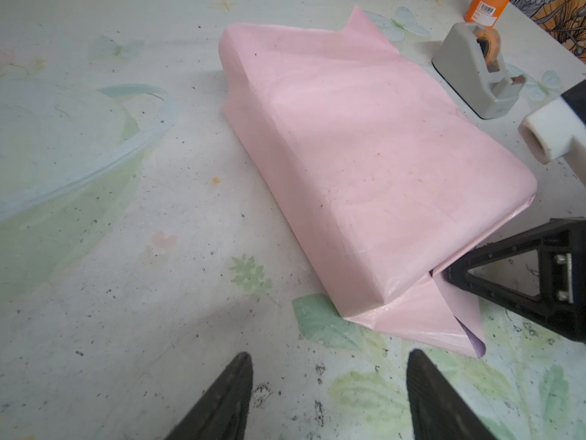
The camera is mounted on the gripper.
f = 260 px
| the paper depth estimate | 15.1 cm. |
| the grey tape dispenser at (477, 67) → the paper at (370, 158) length | 26.5 cm. |
| the grey tape dispenser real-world length | 11.9 cm. |
